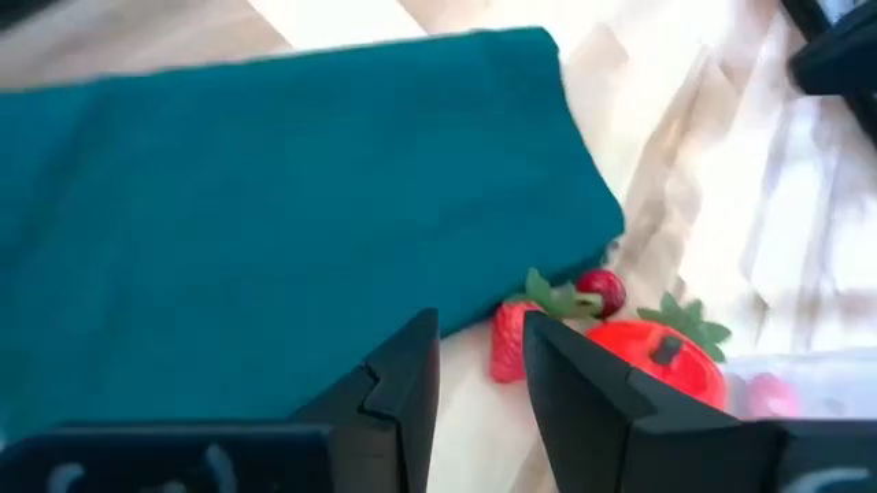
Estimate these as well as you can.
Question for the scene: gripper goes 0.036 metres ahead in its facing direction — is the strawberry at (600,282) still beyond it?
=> yes
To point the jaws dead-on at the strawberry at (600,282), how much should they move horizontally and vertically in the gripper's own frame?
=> right 6.2 centimetres and down 2.7 centimetres
